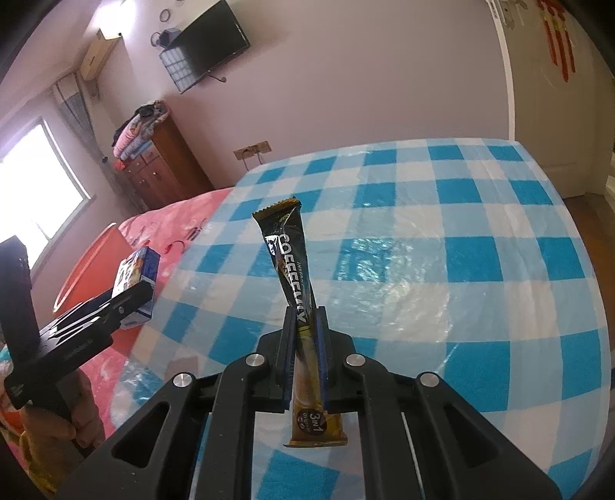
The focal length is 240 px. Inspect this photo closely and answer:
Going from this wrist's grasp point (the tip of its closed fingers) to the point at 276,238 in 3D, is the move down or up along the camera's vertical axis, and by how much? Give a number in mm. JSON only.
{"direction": "up", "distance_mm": 46}

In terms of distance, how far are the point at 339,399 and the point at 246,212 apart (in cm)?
37.6

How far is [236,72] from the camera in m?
1.169

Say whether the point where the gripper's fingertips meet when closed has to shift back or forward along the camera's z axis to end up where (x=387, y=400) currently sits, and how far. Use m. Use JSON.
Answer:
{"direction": "back", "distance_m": 0.074}

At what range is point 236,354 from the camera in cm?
21.7

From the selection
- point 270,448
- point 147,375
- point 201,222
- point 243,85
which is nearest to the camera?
point 270,448

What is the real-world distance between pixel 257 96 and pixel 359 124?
2.292 ft

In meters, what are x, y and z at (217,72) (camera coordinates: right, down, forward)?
(-0.642, -1.261, 1.190)

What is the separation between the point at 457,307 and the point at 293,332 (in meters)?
0.149

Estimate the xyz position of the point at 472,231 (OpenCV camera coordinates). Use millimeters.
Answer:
(172, -25, 206)

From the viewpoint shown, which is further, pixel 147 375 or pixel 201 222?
pixel 201 222

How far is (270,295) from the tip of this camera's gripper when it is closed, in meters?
0.132

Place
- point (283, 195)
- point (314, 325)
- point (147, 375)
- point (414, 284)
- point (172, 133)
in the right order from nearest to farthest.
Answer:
point (314, 325)
point (414, 284)
point (147, 375)
point (283, 195)
point (172, 133)

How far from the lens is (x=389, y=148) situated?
0.381m

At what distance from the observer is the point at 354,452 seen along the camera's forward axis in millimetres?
123

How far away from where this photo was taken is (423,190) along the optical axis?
276 millimetres

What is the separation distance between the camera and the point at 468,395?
11.8 cm

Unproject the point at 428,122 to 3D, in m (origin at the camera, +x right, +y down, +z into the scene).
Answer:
(0.676, -0.753, 1.079)

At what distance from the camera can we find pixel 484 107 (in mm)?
834

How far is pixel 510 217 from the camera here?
194 mm

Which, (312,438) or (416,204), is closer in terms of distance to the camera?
(312,438)

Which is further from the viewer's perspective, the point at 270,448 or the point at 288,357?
the point at 270,448

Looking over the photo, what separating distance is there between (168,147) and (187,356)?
2054 millimetres

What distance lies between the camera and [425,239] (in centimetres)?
22.6

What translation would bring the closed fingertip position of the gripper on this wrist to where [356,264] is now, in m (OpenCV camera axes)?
(0.046, -0.027, 0.110)

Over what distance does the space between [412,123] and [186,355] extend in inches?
57.02

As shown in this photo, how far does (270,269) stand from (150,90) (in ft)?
7.554
